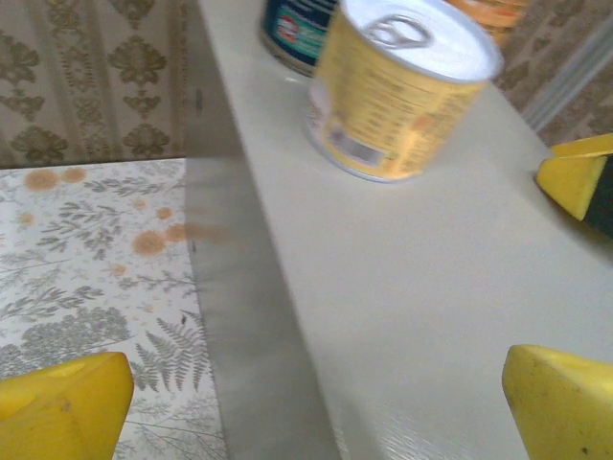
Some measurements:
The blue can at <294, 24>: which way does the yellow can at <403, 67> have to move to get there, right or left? Left
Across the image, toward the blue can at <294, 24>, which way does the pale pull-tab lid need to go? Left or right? Left
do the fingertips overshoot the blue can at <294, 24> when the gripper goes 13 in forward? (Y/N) Y
